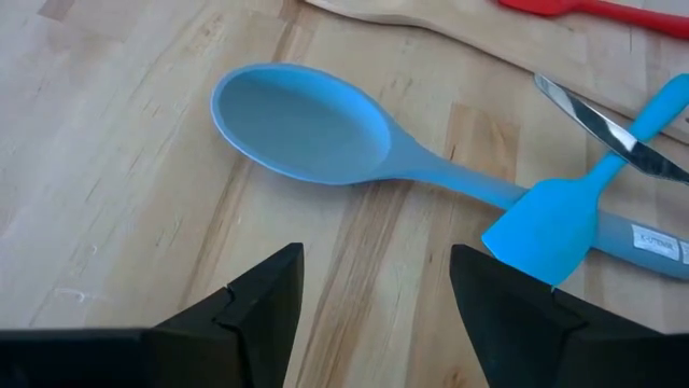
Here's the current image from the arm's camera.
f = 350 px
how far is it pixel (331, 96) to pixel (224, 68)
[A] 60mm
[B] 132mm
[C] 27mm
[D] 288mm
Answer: A
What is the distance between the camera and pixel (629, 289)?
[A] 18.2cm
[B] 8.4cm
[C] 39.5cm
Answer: A
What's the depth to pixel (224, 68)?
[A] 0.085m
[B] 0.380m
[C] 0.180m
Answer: C
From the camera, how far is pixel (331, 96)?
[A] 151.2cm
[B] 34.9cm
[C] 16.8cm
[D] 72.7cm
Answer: C
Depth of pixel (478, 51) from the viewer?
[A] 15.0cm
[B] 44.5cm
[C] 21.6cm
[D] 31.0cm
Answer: C
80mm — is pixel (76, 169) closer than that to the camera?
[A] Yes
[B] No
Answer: B
